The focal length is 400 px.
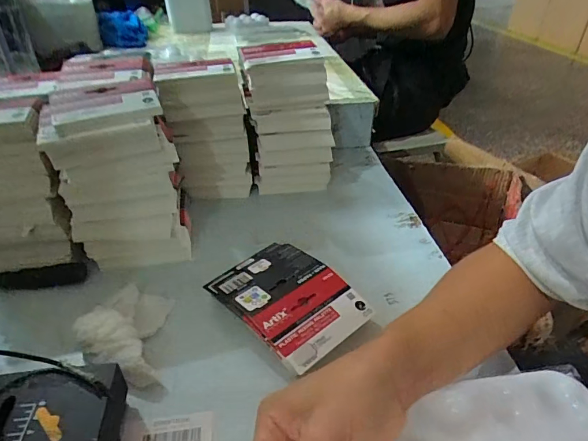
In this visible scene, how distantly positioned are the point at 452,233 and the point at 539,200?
2.239 feet

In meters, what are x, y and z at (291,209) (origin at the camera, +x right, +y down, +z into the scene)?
(-0.003, -0.015, 0.562)

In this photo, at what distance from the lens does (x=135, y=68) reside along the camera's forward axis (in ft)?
1.64

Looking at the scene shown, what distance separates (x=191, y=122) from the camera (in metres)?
0.51

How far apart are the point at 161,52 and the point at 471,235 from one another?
0.80 meters

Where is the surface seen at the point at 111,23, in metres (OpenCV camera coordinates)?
(-0.425, -0.458, 0.941)

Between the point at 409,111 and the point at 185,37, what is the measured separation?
0.67 m

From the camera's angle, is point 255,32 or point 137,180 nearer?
point 137,180

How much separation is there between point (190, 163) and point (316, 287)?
0.26m

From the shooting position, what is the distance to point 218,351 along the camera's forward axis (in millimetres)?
372

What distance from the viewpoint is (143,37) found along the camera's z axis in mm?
1023

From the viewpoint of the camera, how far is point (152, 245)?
44.7 cm

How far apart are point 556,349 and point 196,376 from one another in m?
0.39

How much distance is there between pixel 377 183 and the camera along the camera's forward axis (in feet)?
2.05

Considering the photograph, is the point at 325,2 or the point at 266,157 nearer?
the point at 266,157

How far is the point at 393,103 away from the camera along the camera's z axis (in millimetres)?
1142

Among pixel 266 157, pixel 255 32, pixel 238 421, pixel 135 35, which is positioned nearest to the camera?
pixel 238 421

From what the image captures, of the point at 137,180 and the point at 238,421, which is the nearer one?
the point at 238,421

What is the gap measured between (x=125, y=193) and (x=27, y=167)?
0.314 ft

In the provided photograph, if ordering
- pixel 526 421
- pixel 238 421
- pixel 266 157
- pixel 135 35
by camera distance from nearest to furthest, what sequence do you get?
pixel 526 421
pixel 238 421
pixel 266 157
pixel 135 35

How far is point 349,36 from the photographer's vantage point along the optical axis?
1098 mm

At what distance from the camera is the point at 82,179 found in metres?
0.40

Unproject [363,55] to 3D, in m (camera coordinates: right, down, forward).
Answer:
(0.204, -0.484, 1.181)
